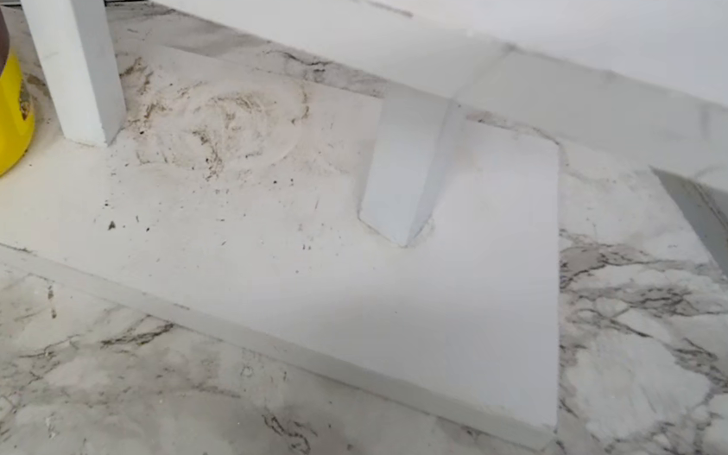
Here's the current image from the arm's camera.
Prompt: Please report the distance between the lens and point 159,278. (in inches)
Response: 9.3

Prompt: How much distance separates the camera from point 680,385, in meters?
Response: 0.270

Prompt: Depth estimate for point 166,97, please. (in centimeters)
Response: 29.9

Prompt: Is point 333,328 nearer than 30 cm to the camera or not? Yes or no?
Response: Yes

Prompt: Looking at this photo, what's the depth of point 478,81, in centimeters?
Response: 12.1

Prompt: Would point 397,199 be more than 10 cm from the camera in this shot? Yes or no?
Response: Yes

